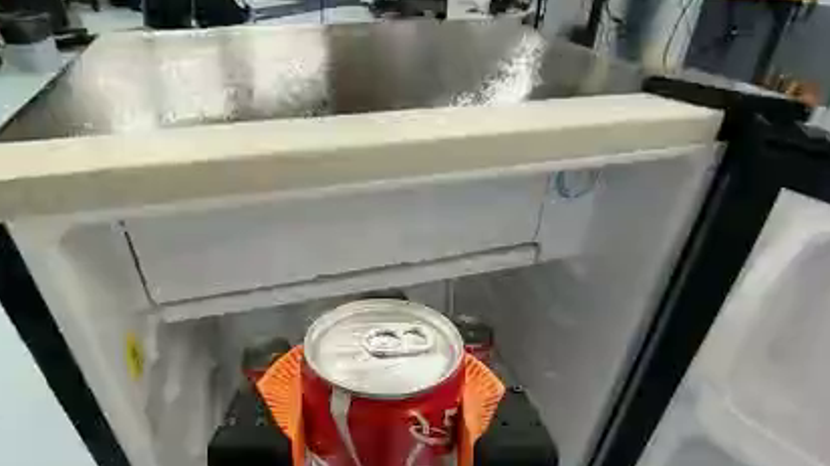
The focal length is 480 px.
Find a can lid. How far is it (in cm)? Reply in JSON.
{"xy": [375, 345], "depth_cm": 16.0}
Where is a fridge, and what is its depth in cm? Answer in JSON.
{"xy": [746, 309], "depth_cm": 28.3}
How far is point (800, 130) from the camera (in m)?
0.28
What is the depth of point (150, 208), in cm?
24.7
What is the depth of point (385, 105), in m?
0.31
